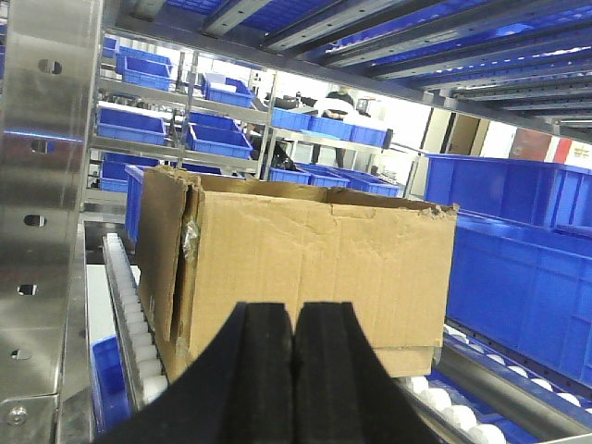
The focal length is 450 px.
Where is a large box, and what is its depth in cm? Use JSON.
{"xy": [314, 251], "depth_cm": 47.0}
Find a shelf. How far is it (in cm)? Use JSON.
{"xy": [532, 362], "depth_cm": 67.4}
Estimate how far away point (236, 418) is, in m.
0.073
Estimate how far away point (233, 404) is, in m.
0.074
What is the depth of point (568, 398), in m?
0.579
